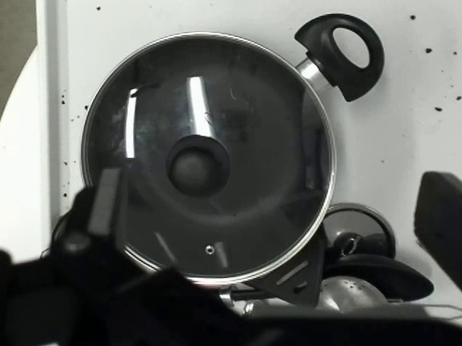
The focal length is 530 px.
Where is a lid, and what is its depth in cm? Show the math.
Position in the image: (262, 157)
Edges: (82, 159), (332, 159)
Span in pixels = 332 − 82 = 250 px
Actual span ≈ 24.7 cm
Distance from the camera = focal length × actual span ÷ span in pixels = 530 × 24.7 ÷ 250 = 52.4 cm
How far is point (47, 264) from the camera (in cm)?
11.5
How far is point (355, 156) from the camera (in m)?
0.589
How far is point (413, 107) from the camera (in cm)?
56.8
